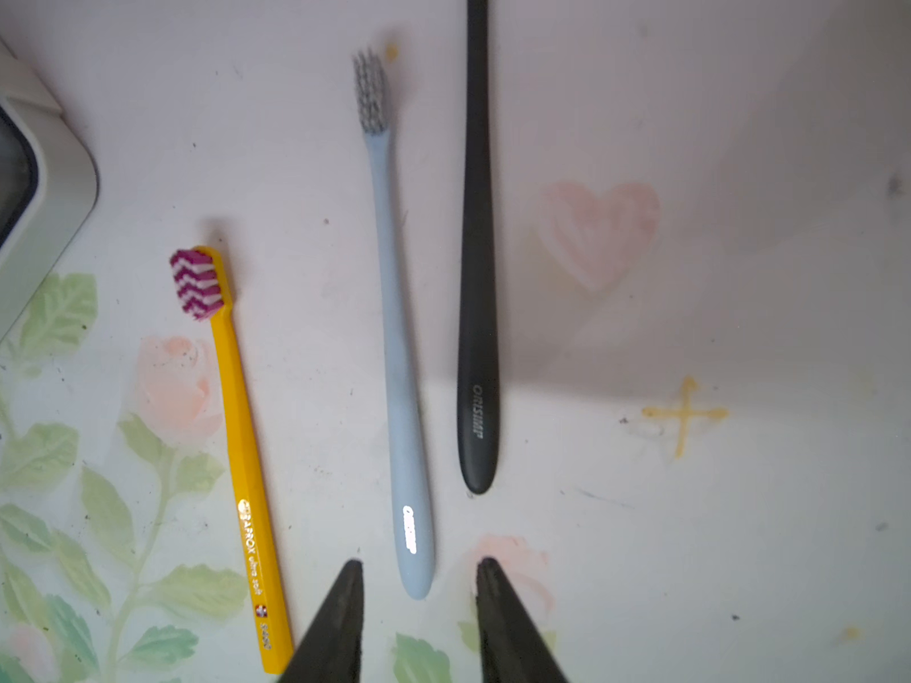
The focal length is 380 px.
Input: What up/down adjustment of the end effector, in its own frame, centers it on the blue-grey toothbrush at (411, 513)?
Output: 3.4cm down
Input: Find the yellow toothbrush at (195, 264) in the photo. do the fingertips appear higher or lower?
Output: lower
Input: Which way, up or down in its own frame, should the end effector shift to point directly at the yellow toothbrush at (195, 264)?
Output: up
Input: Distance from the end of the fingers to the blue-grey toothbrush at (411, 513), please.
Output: about 6.0cm
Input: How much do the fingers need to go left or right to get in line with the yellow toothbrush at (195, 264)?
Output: 8.1cm left
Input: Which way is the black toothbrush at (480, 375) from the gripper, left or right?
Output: right
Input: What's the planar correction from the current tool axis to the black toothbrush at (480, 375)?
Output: 2.1cm right; 2.1cm up
